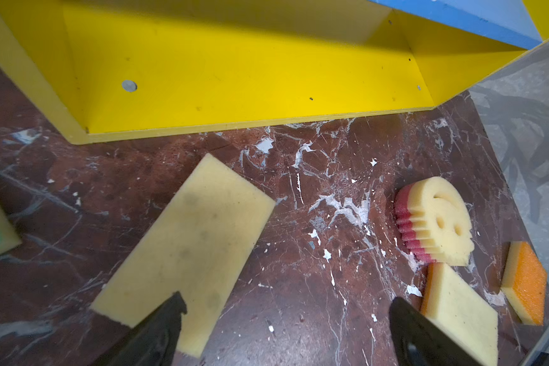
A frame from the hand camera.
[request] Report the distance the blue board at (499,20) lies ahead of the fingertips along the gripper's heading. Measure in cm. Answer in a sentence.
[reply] For the fingertips to be even with the blue board at (499,20), the arm must advance 18.1 cm.
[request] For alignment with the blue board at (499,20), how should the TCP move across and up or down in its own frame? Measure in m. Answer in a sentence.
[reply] Aligning the claw with the blue board at (499,20) in the tool frame takes 0.205 m to the right and 0.131 m up.
